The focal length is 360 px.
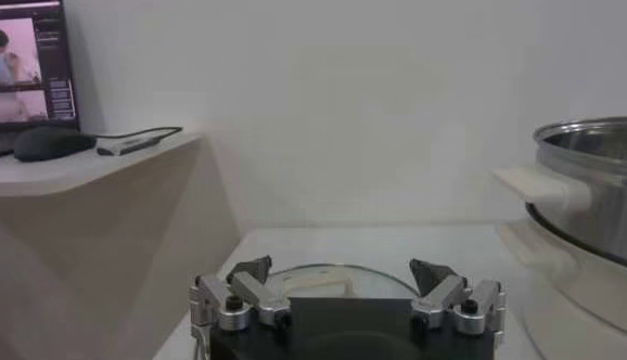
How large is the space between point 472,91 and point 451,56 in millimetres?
69

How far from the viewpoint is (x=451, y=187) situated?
0.65m

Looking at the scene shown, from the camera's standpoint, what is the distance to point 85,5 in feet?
2.19

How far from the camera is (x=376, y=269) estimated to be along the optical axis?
53.7 centimetres

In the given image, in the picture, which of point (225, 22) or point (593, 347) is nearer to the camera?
point (593, 347)

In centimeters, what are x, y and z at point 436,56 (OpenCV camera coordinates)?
(21.0, -20.9, 59.5)

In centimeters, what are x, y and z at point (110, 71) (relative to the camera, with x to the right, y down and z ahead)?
(-38.9, -20.8, 69.2)

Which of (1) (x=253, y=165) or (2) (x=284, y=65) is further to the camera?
(1) (x=253, y=165)

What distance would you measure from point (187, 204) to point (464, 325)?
685mm

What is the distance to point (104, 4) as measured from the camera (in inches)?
25.99

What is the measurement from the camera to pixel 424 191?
65.7cm

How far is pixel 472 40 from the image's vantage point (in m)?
0.58

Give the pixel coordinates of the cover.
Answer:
[306,278]

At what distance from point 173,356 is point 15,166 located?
0.31 meters

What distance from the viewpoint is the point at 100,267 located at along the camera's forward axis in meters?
0.83

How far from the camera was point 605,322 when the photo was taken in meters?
0.27

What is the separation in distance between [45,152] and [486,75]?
0.67 metres

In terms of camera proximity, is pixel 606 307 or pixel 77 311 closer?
pixel 606 307
